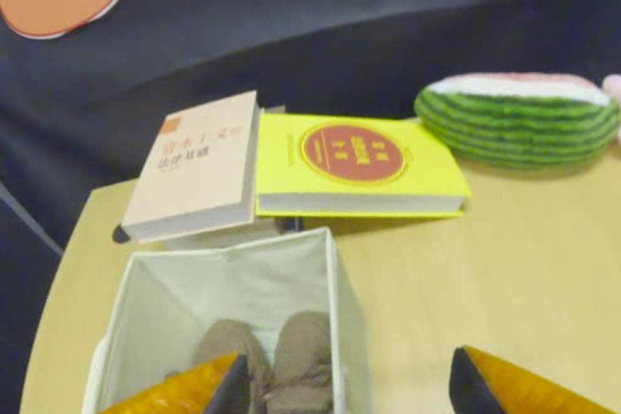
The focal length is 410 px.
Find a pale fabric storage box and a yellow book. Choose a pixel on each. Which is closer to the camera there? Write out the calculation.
Pale fabric storage box: pixel (255, 282), depth ≈ 34.8 cm
Yellow book: pixel (345, 168), depth ≈ 48.4 cm
Comparison: 34.8 < 48.4
Closer to the camera: pale fabric storage box
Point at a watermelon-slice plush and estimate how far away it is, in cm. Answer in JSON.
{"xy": [524, 120], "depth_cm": 46.1}
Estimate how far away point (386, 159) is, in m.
0.513
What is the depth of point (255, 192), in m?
0.437
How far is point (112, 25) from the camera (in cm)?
54.7
